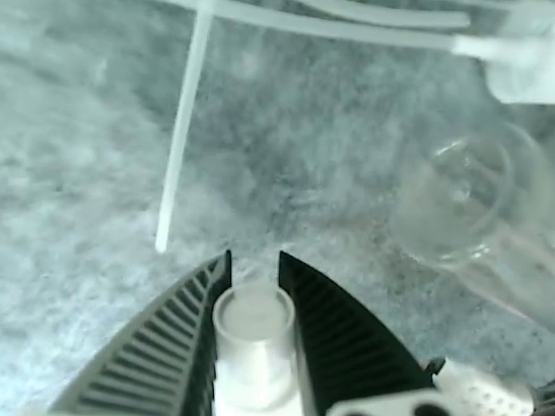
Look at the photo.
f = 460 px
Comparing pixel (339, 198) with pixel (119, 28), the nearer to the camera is pixel (119, 28).
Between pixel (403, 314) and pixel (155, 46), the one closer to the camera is pixel (155, 46).
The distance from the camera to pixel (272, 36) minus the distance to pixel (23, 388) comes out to -8 centimeters.
